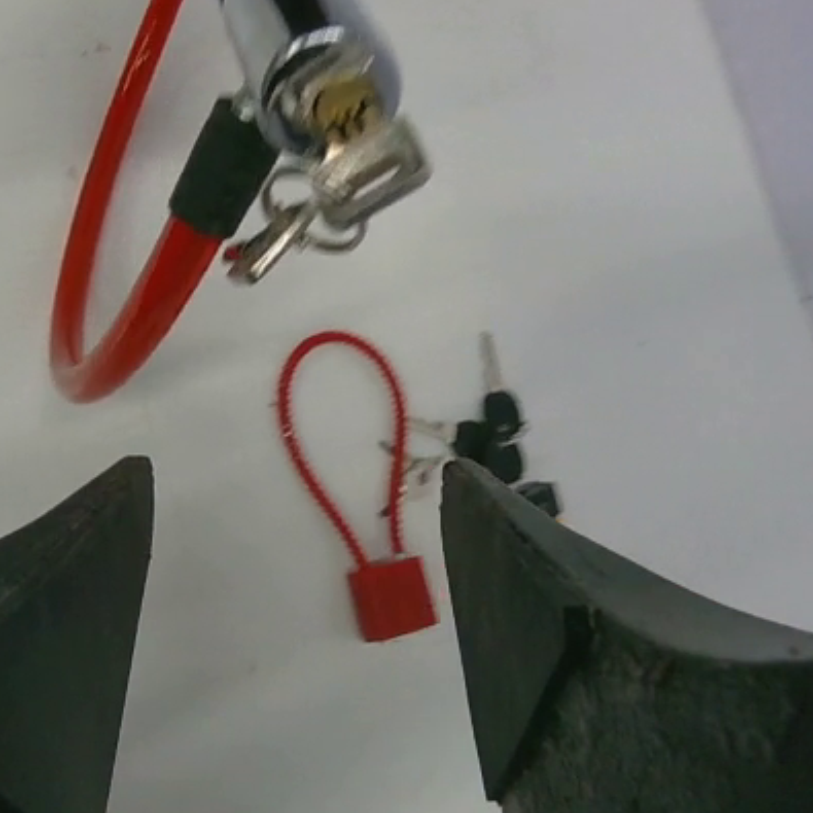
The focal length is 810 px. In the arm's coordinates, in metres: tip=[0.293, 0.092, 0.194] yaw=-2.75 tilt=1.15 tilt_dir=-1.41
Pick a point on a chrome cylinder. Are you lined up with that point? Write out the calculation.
Chrome cylinder: pixel (303, 36)
Spot straight below the gripper: (83, 521)
Gap right in the picture ≈ -0.016 m (as if seen from straight overhead; perspective puts the point's pixel right of the landing spot)
Gap up in the picture ≈ 0.067 m
Picture right, in the arm's axes = (cos(yaw), sin(yaw)) = (cos(-2.75), sin(-2.75)) = (-0.924, -0.382)
Picture up, in the arm's axes = (-sin(yaw), cos(yaw)) = (0.382, -0.924)
Move = gap right · picture right + gap up · picture up = -0.016 · (-0.924, -0.382) + 0.067 · (0.382, -0.924) = (0.040, -0.056) m
Goal = tip + move = (0.293, 0.092) + (0.040, -0.056) = (0.333, 0.036) m
Length of the move = √(0.040² + (-0.056)²) = 0.069 m
Lined up (within 0.02 m)? 0.069 ≥ 0.02, so no
